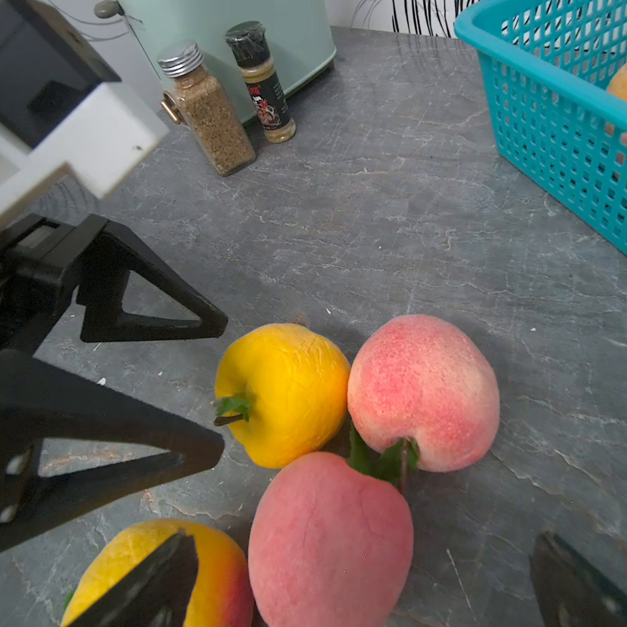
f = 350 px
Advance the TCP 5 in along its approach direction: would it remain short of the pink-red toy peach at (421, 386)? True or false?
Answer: false
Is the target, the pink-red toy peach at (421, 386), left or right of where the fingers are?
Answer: right
